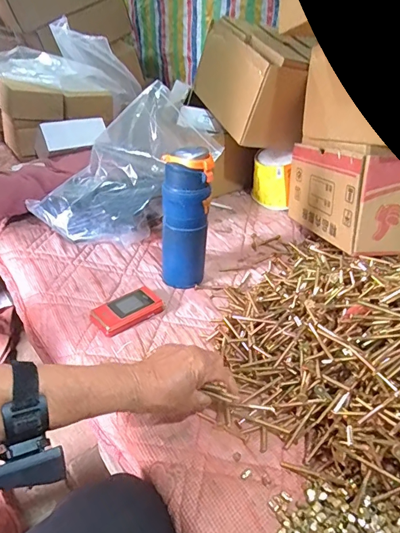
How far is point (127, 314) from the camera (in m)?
0.605
